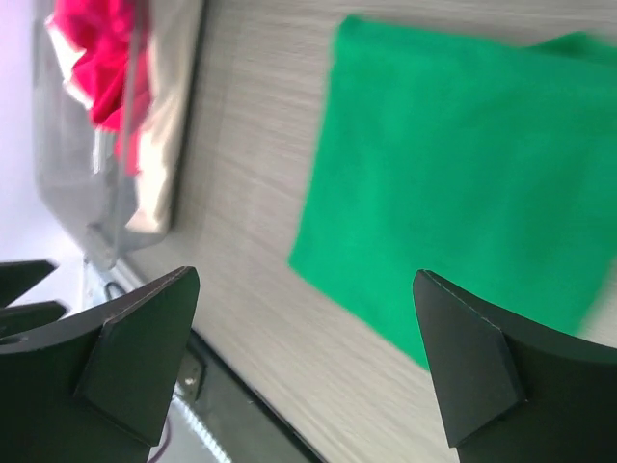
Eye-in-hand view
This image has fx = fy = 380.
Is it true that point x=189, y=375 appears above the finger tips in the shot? Nope.
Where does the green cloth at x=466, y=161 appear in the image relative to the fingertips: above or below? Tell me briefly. The green cloth at x=466, y=161 appears above the fingertips in the image.
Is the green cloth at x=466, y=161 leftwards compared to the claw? nope
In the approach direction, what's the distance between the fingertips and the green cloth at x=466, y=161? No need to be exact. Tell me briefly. To be level with the green cloth at x=466, y=161, the gripper must still advance 11 centimetres.
